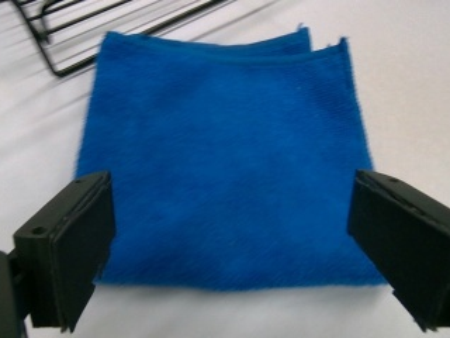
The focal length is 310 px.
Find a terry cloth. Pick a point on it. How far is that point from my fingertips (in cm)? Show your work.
Where the fingertips would meet: pixel (224, 189), depth ≈ 11.4 cm
Terry cloth: pixel (224, 137), depth ≈ 17.3 cm
Ahead = object depth - fingertip depth = 17.3 - 11.4 = 5.9 cm
Right of the fingertips ≈ 0.5 cm
Down from the fingertips ≈ -2.5 cm
Total distance = sqrt(ahead^2 + right^2 + down^2) = sqrt(5.9^2 + 0.5^2 + (-2.5)^2) = 6.4 cm
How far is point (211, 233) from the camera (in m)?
0.145
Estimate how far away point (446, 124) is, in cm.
20.3
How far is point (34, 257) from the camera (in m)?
0.061
